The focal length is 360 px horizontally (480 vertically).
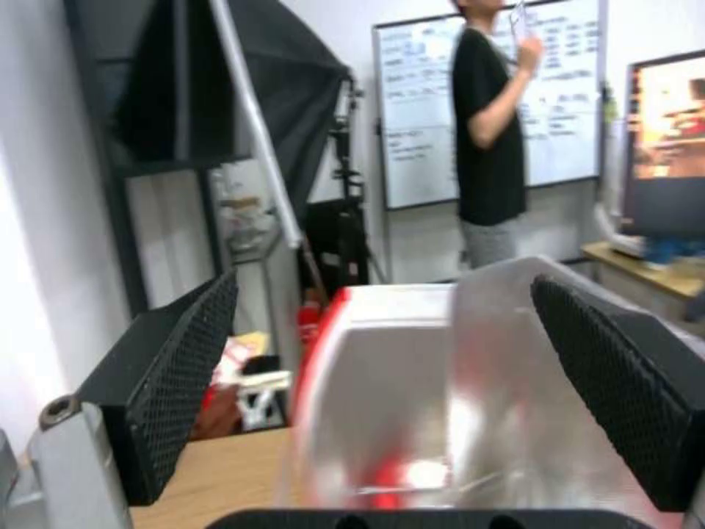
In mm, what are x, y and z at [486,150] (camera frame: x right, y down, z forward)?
(541, -349, 1439)

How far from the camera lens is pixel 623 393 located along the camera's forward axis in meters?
0.08

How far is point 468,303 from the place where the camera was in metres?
0.32

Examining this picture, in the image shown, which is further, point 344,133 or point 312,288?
point 312,288

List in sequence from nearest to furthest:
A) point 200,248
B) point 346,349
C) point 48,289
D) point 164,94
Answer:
point 346,349
point 48,289
point 164,94
point 200,248

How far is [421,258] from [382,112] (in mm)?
853

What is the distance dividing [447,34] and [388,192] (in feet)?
2.70

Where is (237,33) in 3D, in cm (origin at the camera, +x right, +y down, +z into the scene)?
(-33.6, -50.5, 102.5)

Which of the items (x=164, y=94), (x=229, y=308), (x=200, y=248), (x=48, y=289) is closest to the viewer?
(x=229, y=308)

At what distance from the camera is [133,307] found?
78.4cm

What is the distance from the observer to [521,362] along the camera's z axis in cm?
32.7

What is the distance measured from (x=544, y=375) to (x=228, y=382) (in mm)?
956

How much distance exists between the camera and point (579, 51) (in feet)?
7.60

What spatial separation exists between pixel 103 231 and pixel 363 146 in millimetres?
1845

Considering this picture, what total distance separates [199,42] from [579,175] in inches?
99.62

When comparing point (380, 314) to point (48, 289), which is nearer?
point (380, 314)

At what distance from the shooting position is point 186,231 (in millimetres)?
1107

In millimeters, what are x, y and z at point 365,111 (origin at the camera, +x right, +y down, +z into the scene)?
(81, -781, 2399)

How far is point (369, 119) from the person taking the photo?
239.9cm

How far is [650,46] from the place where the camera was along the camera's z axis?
238.7 centimetres

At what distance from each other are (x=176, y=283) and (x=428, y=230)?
1920 mm

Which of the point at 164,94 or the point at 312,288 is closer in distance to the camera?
the point at 164,94

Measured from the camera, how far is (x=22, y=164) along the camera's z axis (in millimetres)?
625
